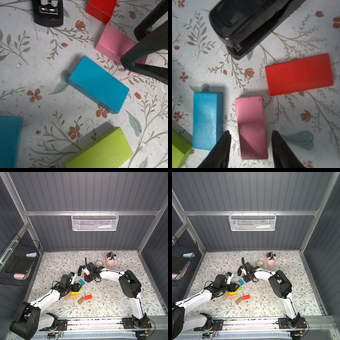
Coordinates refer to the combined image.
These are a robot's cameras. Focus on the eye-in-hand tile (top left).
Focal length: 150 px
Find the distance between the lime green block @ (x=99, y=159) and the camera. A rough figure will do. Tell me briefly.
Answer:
From the lens, the lime green block @ (x=99, y=159) is about 14 cm away.
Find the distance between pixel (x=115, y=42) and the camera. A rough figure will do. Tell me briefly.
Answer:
From the lens, pixel (x=115, y=42) is about 17 cm away.
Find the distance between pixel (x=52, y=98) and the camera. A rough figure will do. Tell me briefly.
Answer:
From the lens, pixel (x=52, y=98) is about 16 cm away.
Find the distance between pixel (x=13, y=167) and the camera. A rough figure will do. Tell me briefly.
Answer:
From the lens, pixel (x=13, y=167) is about 13 cm away.
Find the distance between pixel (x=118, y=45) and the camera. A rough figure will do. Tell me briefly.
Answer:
From the lens, pixel (x=118, y=45) is about 17 cm away.
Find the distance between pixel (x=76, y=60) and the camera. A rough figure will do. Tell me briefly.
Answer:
From the lens, pixel (x=76, y=60) is about 17 cm away.
